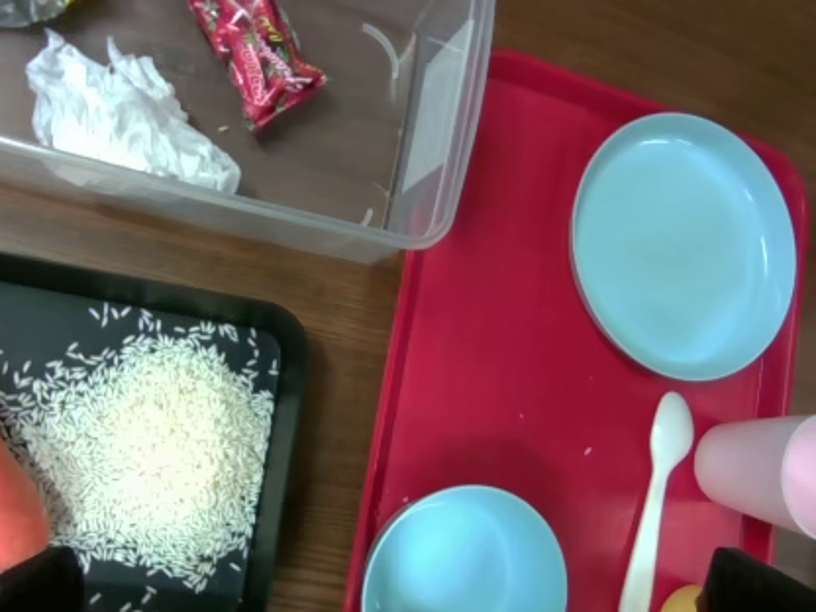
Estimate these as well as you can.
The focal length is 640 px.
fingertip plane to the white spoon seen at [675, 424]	301 mm
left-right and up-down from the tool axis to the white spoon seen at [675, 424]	190 mm right, 163 mm down
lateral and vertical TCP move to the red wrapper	84 mm left, 79 mm up
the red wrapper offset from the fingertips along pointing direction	322 mm
